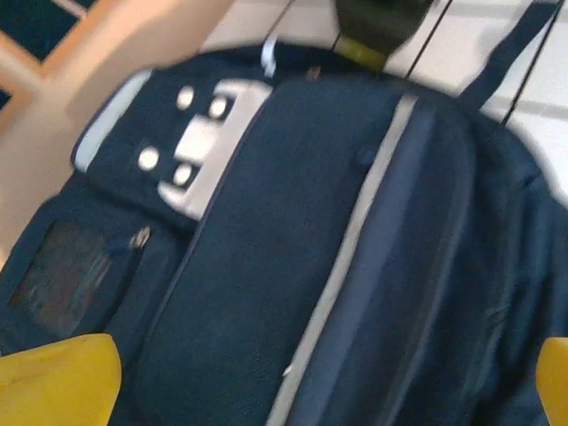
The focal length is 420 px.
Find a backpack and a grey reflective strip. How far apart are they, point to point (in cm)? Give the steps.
Backpack: at (328, 263), depth ≈ 23.3 cm
Grey reflective strip: at (101, 127), depth ≈ 38.1 cm
Offset across the image ≈ 22.8 cm
Depth offset = 38.1 - 23.3 = 14.8 cm
Total distance = √(offset across the image² + depth offset²) = √(22.8² + 14.8²) = 27.2 cm
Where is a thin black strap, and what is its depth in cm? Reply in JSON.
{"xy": [541, 10], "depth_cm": 36.9}
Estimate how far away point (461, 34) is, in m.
0.392
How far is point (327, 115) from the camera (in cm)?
27.6
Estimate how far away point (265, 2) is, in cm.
54.0
